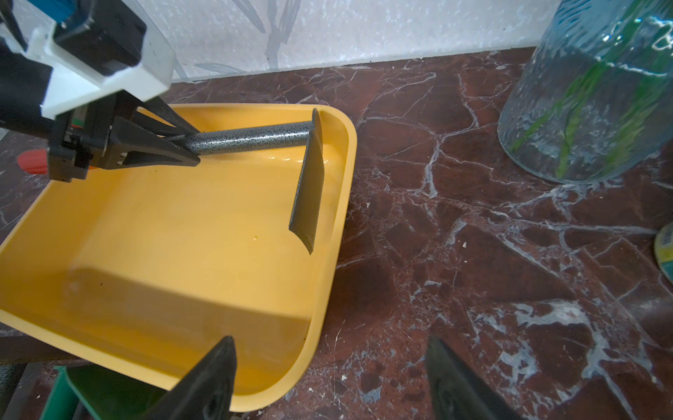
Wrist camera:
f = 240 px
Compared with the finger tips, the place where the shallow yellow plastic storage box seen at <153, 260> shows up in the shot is higher.
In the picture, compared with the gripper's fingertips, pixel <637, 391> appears lower.
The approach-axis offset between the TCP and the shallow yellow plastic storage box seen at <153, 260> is 16.7 cm.
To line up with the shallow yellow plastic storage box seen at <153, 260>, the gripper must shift left.
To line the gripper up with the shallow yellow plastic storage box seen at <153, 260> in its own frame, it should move 21.5 cm to the left and 8.9 cm down.
